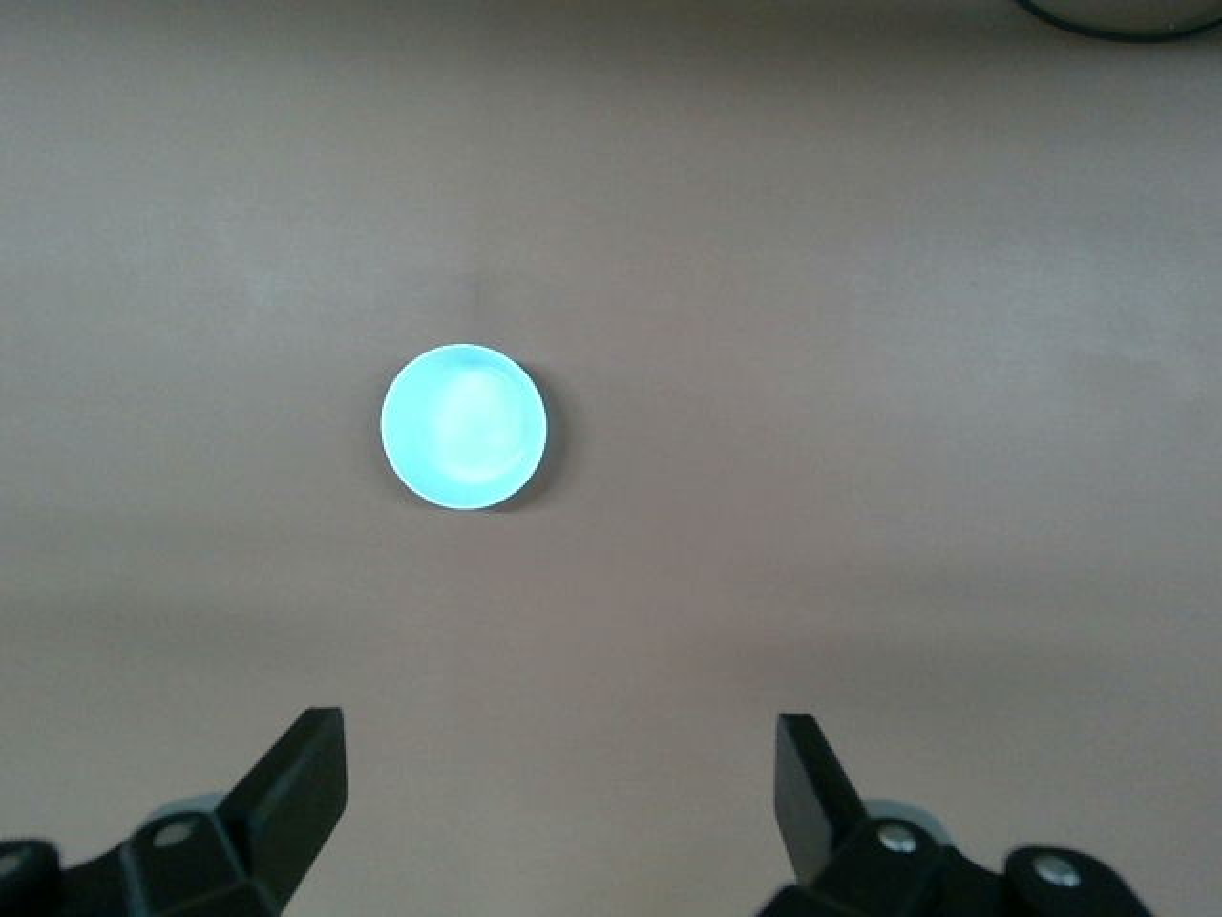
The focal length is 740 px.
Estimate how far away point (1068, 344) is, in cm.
57.2
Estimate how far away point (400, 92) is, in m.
0.554
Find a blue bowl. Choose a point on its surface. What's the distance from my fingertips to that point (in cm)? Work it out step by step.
Where the fingertips would meet: at (567, 730), depth ~ 16.4 cm
Blue bowl: at (464, 419), depth ~ 57.2 cm
Forward = object depth - fingertip depth = 57.2 - 16.4 = 40.8 cm
Right of the fingertips ~ -10.6 cm
Down from the fingertips ~ -9.2 cm
Distance = sqrt(forward**2 + right**2 + down**2) = sqrt(40.8**2 + (-10.6)**2 + (-9.2)**2) = 43.1 cm
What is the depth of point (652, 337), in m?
0.572
